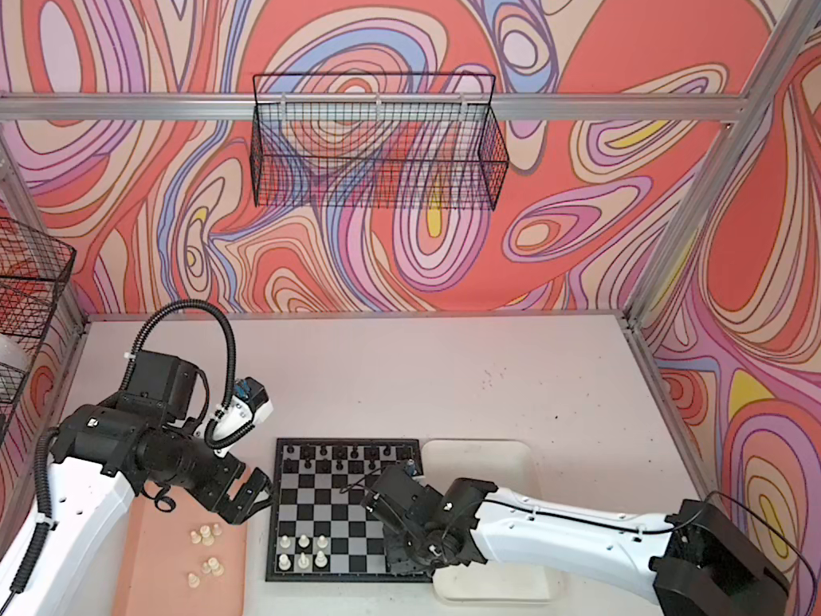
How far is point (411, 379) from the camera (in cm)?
113.0
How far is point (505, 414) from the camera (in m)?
1.086
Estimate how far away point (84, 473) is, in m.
0.484
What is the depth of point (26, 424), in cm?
107.3
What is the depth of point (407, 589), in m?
0.875
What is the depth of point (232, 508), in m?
0.655
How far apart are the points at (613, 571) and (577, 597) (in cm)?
42.5
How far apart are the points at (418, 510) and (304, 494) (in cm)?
31.7
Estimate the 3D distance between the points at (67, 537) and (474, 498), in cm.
39.2
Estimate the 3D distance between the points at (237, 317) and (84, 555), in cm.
85.0
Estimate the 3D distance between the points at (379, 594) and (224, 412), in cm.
40.5
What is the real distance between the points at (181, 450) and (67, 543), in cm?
17.6
